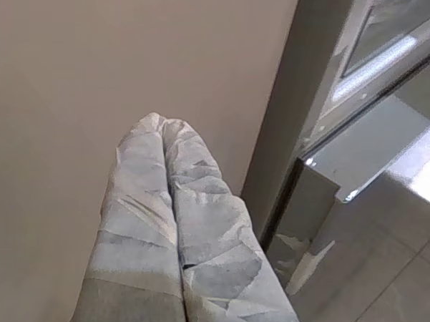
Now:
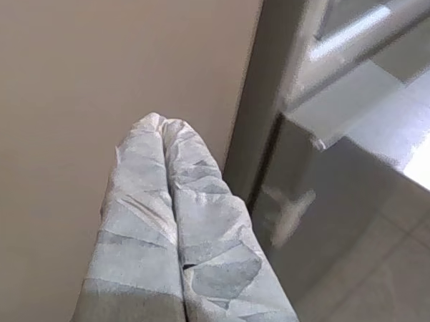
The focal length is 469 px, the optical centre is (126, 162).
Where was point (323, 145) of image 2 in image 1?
[347, 199]
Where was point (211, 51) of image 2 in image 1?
[228, 100]
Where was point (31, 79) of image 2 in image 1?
[25, 156]
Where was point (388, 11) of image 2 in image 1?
[414, 41]
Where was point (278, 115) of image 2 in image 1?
[296, 160]
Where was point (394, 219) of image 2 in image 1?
[403, 238]
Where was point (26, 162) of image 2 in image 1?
[20, 241]
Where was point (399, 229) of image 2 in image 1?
[408, 249]
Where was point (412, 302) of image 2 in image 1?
out of view
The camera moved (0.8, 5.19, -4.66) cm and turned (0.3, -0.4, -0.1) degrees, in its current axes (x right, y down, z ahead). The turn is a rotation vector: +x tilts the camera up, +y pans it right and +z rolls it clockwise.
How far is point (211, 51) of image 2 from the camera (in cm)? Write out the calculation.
In image 1: (228, 100)
Lens distortion: small
With the camera's turn undone = (228, 100) rotated by (-0.3, 0.4, 0.1) degrees = (231, 103)
Parallax in y = 103 - 51 = 52 px
Pixels from centre = 103 - 162 = -59 px
Depth = (focal length * move down - pixels from centre * move ahead) / parallax = (469 * 5.19 - (-59) * (-4.66)) / 52 = (2434.11 - 274.94) / 52 = 2159.17 / 52 = 41.5 cm
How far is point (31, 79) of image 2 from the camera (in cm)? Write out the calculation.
In image 1: (25, 156)
Lens distortion: small
With the camera's turn undone = (25, 156) rotated by (-0.3, 0.4, 0.1) degrees = (28, 158)
Parallax in y = 158 - 79 = 79 px
Pixels from centre = 158 - 162 = -4 px
Depth = (focal length * move down - pixels from centre * move ahead) / parallax = (469 * 5.19 - (-4) * (-4.66)) / 79 = (2434.11 - 18.64) / 79 = 2415.47 / 79 = 30.6 cm
